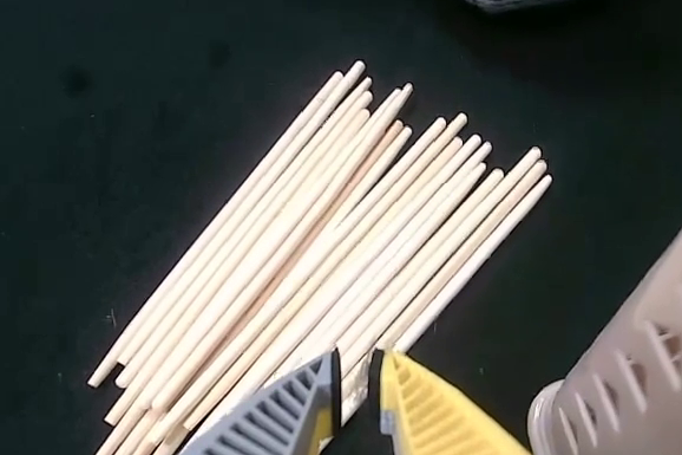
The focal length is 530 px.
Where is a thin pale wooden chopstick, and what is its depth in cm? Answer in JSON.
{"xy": [109, 361], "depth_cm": 20.9}
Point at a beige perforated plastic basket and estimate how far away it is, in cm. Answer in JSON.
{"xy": [646, 430], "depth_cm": 12.4}
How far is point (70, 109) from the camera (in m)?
0.28
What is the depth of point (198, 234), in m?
0.24
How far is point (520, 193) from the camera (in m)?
0.25
